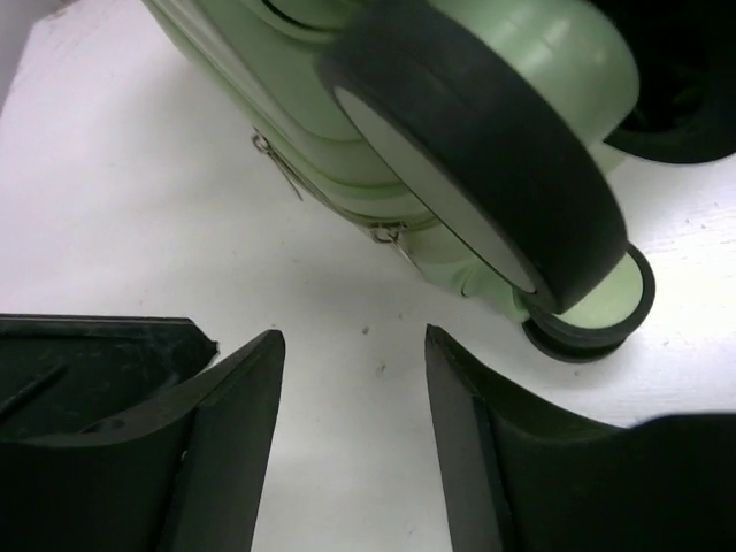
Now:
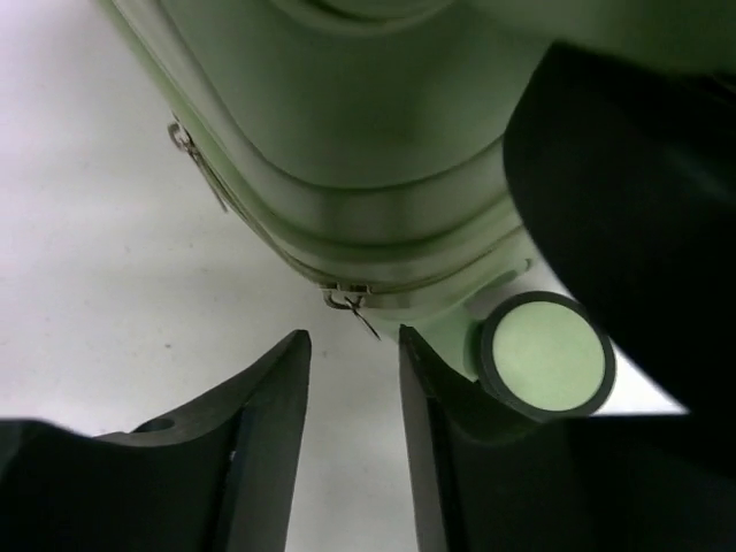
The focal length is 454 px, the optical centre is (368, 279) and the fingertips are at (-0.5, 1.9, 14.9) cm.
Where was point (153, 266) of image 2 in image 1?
[255, 263]
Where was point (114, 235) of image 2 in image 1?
[224, 244]
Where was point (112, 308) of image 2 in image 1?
[228, 301]
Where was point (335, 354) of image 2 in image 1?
[410, 314]
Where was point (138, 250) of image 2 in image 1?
[242, 252]
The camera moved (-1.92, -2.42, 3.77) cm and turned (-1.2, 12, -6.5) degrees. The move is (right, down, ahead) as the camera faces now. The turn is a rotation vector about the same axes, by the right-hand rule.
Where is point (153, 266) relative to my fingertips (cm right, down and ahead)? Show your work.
Same point in image 1: (255, 263)
Lens distortion: small
Corrected for the turn = (255, 263) rotated by (1.2, -12, 6.5) degrees = (150, 232)
Parallax in y = 232 - 266 = -34 px
Pixels from centre = 232 - 279 = -47 px
Depth = (focal length * move down - pixels from centre * move ahead) / parallax = (454 * (-2.42) - (-47) * 3.77) / (-34) = (-1098.68 - (-177.19)) / (-34) = -921.49 / (-34) = 27.1 cm
Right of the camera = (x - centre x) * depth / focal length = (153 - 368) * 27.1 / 454 = -12.8 cm
Down from the camera = (y - centre y) * depth / focal length = (266 - 279) * 27.1 / 454 = -0.8 cm
From the fingertips = (right, down, depth) - fingertips = (-12.8, -0.8, 27.1) - (-0.5, 1.9, 14.9) = (-12.3, -2.7, 12.2) cm
If I closed now, would that point be between the fingertips? no
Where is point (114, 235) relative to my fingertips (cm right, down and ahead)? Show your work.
Same point in image 1: (224, 244)
Lens distortion: small
Corrected for the turn = (224, 244) rotated by (1.2, -12, 6.5) degrees = (116, 207)
Parallax in y = 207 - 235 = -28 px
Pixels from centre = 207 - 279 = -72 px
Depth = (focal length * move down - pixels from centre * move ahead) / parallax = (454 * (-2.42) - (-72) * 3.77) / (-28) = (-1098.68 - (-271.44)) / (-28) = -827.24 / (-28) = 29.5 cm
Right of the camera = (x - centre x) * depth / focal length = (114 - 368) * 29.5 / 454 = -16.5 cm
Down from the camera = (y - centre y) * depth / focal length = (235 - 279) * 29.5 / 454 = -2.9 cm
From the fingertips = (right, down, depth) - fingertips = (-16.5, -2.9, 29.5) - (-0.5, 1.9, 14.9) = (-16.0, -4.8, 14.6) cm
If I closed now, would that point be between the fingertips? no
